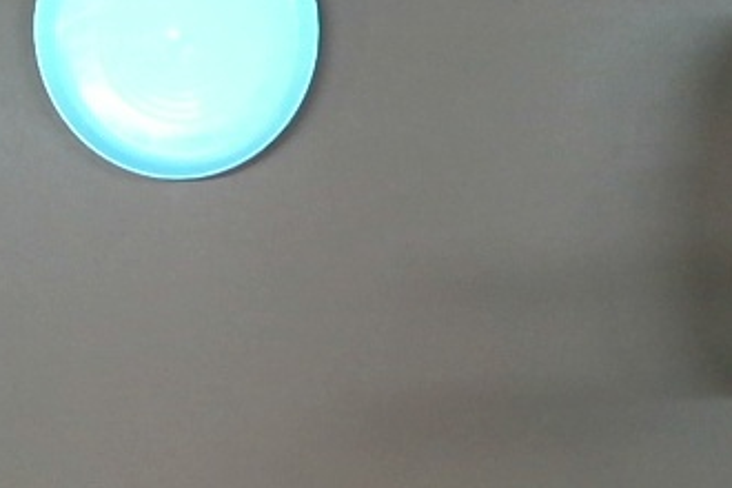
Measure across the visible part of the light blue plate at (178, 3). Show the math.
Actual span ≈ 18.4 cm
Edge pixels: (34, 29), (318, 29)
Apparent span = 318 - 34 = 284 px
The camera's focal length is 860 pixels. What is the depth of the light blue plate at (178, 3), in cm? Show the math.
Distance = focal length · actual span / apparent span = 860 · 18.4 / 284 = 55.7 cm
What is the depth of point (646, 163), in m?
0.573
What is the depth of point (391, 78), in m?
0.569
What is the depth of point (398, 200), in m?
0.585
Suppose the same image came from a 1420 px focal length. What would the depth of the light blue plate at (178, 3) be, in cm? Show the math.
Distance = focal length · actual span / apparent span = 1420 · 18.4 / 284 = 92.0 cm
